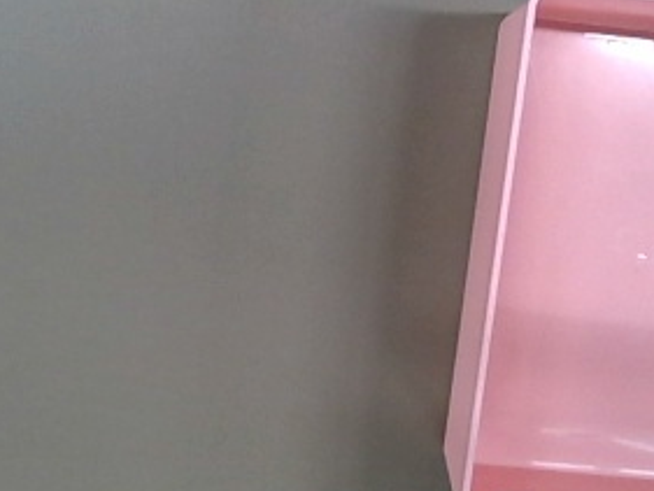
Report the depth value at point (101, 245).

The camera is 586 mm from point (101, 245).

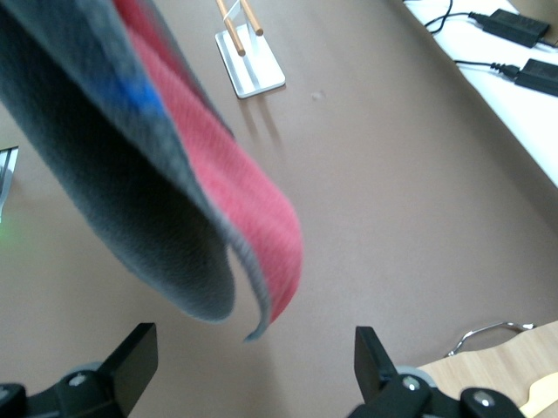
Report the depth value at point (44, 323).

The camera is 505 mm from point (44, 323).

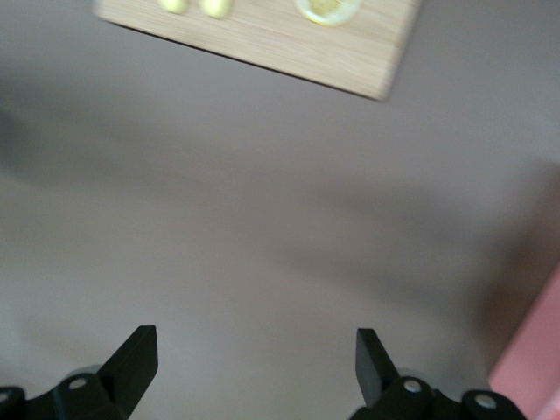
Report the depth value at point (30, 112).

The camera is 445 mm from point (30, 112).

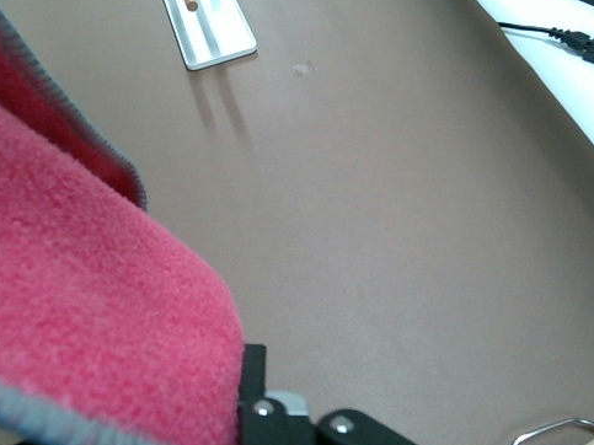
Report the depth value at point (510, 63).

The camera is 627 mm from point (510, 63).

